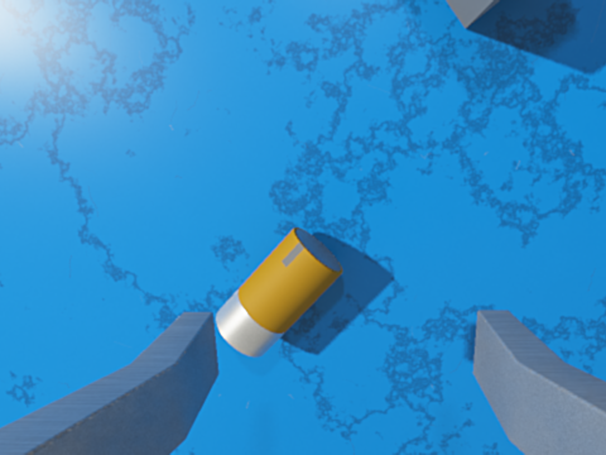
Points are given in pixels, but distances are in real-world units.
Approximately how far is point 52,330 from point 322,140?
192mm

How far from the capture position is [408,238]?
209mm

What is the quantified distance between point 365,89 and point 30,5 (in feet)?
0.560

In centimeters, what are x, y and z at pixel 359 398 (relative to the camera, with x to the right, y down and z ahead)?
(3.4, 10.0, 23.2)

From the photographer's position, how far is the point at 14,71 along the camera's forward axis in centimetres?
21.7

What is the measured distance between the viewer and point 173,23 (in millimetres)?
202

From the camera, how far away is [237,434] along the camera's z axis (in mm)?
245

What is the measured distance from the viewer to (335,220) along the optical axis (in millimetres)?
212

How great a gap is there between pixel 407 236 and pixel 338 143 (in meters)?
0.061

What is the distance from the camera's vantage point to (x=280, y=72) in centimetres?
20.1

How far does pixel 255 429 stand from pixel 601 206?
0.230m

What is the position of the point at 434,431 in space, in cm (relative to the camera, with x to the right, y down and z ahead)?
(7.9, 12.1, 23.0)

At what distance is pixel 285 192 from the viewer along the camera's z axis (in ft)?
0.697

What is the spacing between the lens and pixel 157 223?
22.4cm

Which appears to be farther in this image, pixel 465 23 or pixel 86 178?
pixel 86 178

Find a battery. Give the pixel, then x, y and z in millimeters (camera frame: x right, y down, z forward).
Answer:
(278, 293), at (-11, 31, 189)
